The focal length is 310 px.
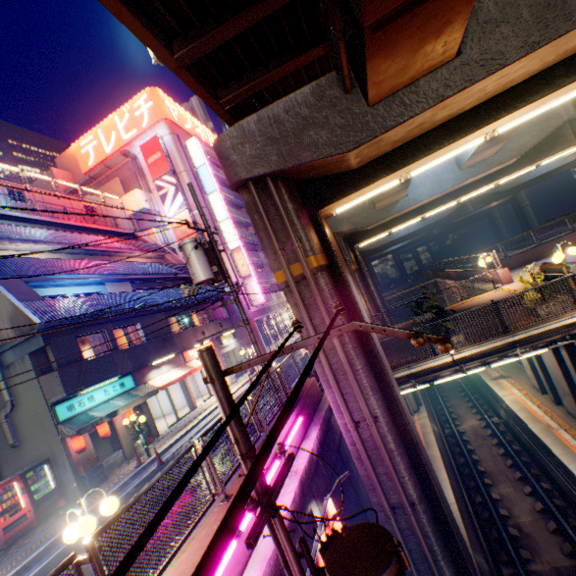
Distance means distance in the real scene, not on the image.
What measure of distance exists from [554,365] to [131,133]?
141 feet

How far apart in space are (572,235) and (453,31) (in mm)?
23631

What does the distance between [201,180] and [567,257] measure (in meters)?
33.8

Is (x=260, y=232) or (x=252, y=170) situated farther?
(x=260, y=232)

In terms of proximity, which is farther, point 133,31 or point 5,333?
point 5,333

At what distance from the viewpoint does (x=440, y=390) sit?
26186 millimetres

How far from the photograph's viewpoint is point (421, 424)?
65.2 feet

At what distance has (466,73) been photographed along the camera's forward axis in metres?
7.20

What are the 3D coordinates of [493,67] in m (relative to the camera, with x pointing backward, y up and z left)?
(-7.05, 4.86, -4.52)

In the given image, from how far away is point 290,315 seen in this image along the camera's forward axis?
48.3 metres

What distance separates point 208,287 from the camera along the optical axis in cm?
2899

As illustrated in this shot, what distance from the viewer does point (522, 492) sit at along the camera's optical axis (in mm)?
13523

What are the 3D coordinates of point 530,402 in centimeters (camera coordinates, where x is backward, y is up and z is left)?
(-1744, -641, -1350)

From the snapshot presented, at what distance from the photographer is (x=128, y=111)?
36.4 meters

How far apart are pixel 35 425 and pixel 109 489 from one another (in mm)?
4423

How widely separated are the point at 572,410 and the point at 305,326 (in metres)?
14.6

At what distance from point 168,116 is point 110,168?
28.9ft

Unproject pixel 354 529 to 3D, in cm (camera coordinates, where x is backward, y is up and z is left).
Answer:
(-385, -301, -83)

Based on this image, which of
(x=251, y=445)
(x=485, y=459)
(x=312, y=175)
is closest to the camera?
(x=251, y=445)

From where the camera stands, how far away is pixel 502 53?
6.99 metres

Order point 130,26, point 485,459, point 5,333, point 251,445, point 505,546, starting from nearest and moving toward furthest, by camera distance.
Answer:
point 251,445
point 130,26
point 505,546
point 5,333
point 485,459

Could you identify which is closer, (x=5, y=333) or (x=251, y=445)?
(x=251, y=445)

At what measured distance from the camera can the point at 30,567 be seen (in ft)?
30.2
